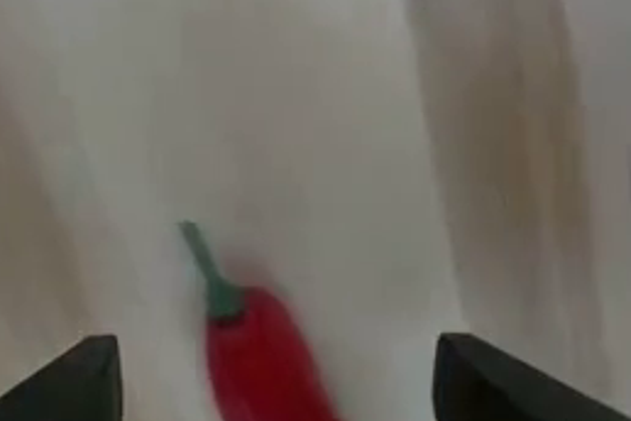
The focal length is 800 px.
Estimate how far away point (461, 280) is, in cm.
11.5
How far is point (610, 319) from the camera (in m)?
0.12
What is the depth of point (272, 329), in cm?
11.5
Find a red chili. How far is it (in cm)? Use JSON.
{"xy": [275, 405], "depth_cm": 11.5}
